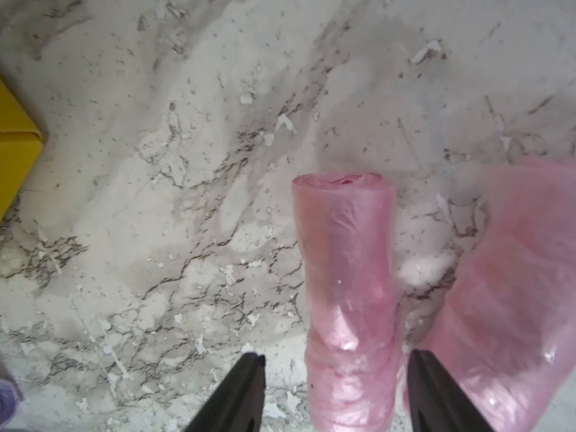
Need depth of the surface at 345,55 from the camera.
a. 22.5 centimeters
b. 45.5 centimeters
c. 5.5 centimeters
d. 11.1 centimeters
d
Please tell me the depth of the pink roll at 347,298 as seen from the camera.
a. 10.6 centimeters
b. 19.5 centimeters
a
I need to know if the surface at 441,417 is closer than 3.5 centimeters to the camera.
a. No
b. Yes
a
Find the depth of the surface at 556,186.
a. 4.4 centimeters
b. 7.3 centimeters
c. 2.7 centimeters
b
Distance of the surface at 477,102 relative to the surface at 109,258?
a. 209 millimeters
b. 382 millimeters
a
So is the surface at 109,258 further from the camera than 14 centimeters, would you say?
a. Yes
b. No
a
